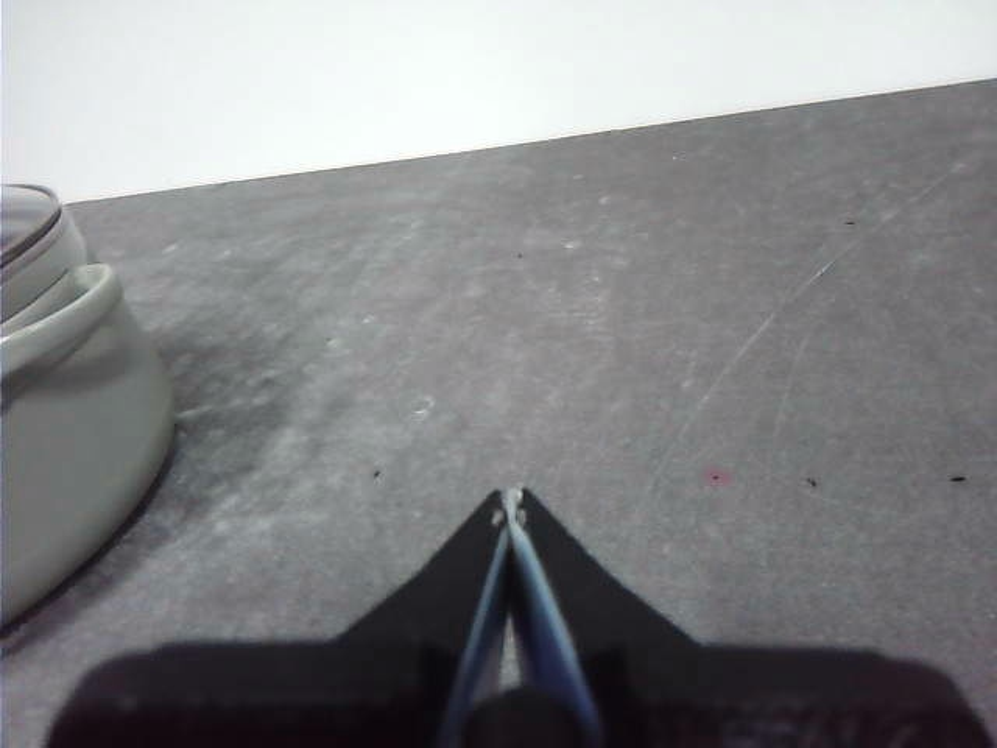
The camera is 21cm above the table.
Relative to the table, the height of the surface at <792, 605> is 0cm.
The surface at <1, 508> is 6cm above the table.
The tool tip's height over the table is 12cm.
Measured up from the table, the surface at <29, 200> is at 14cm.
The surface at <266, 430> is 0cm above the table.
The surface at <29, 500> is 6cm above the table.
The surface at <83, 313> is 12cm above the table.
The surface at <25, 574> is 3cm above the table.
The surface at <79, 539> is 3cm above the table.
